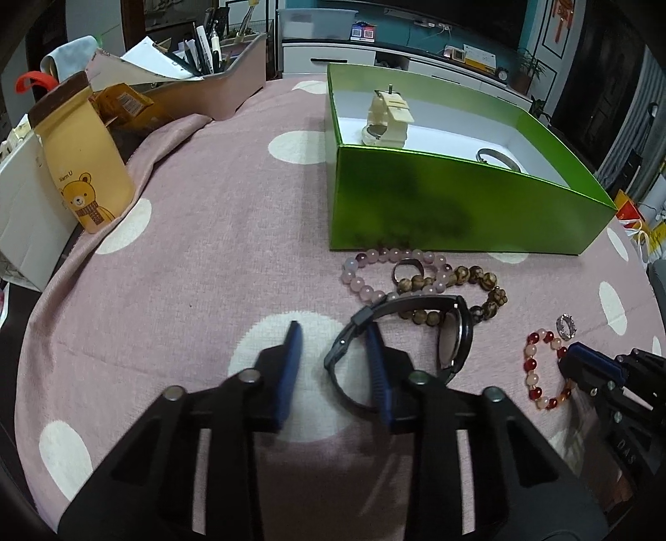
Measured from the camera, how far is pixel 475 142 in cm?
27.7

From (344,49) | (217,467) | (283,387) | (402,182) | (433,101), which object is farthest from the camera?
(344,49)

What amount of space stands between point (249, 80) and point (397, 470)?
0.45m

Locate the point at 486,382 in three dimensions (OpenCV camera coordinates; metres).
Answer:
(0.088, 0.068, 0.116)

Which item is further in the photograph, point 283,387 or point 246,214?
point 246,214

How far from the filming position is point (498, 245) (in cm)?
16.1

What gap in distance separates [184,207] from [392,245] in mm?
161

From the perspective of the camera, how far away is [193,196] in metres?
0.18

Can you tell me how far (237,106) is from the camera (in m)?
0.29

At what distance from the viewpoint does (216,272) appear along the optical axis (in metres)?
0.15

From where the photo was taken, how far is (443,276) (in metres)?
0.15

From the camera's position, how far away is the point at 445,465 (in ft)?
0.13

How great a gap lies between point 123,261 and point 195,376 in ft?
0.36

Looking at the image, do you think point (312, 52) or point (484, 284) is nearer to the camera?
point (484, 284)

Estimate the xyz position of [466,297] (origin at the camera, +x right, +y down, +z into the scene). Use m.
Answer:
(0.086, 0.021, 0.147)

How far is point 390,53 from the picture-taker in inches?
50.49

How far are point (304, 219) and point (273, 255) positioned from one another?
0.118ft

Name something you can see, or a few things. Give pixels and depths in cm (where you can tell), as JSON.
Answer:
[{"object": "cream watch", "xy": [387, 121], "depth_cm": 19.5}, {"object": "pink dotted cloth", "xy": [233, 233], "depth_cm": 16.4}, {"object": "bangle", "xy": [498, 157]}, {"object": "black watch", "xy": [454, 333], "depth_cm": 11.0}, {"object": "small ring", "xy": [408, 266]}, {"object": "brown bead bracelet", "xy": [483, 277]}]
